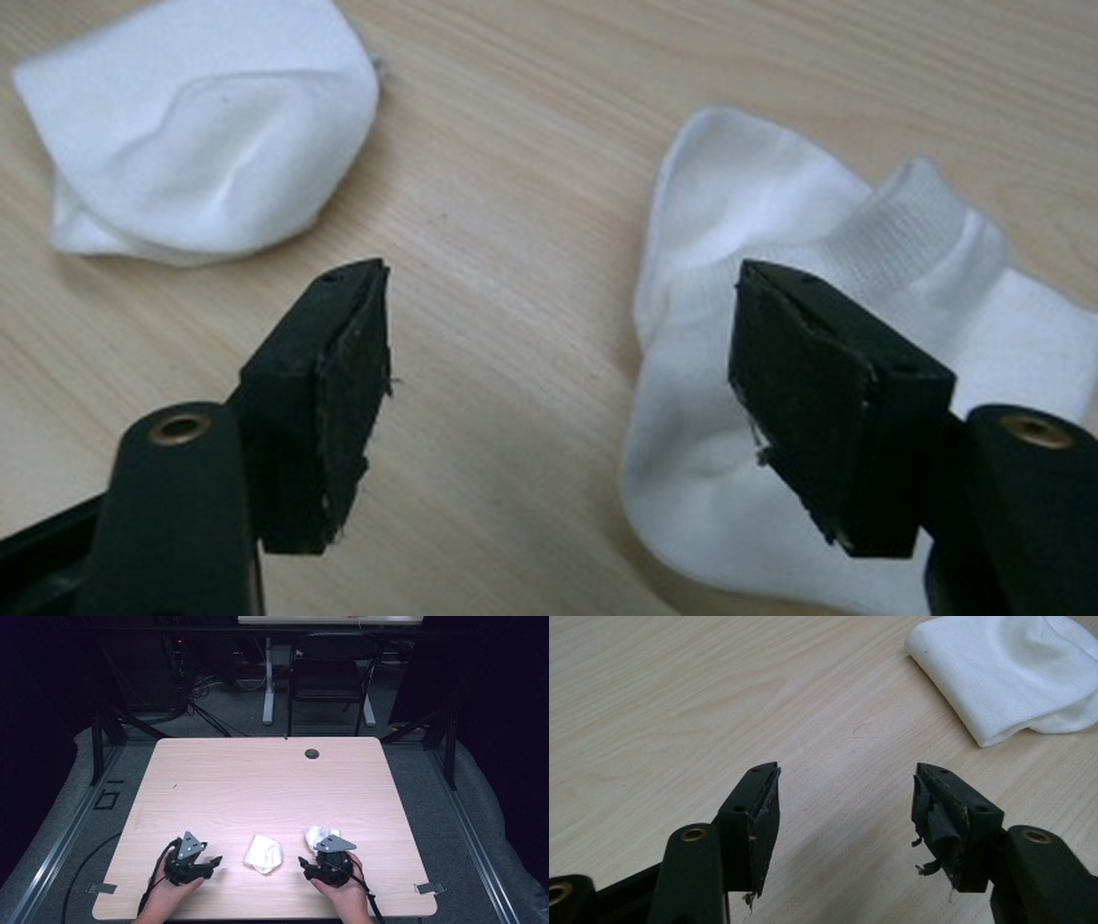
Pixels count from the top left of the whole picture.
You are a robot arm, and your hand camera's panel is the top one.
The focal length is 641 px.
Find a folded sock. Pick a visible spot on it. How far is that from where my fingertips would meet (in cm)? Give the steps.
Where the fingertips would meet: pixel (555, 300), depth ~ 11.2 cm
Folded sock: pixel (215, 118), depth ~ 14.6 cm
Ahead = object depth - fingertip depth = 14.6 - 11.2 = 3.4 cm
Right of the fingertips ~ -7.5 cm
Down from the fingertips ~ -4.0 cm
Distance = sqrt(ahead**2 + right**2 + down**2) = sqrt(3.4**2 + (-7.5)**2 + (-4.0)**2) = 9.2 cm
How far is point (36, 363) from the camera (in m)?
0.141
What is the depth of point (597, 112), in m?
0.185
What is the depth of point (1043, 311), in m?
0.134
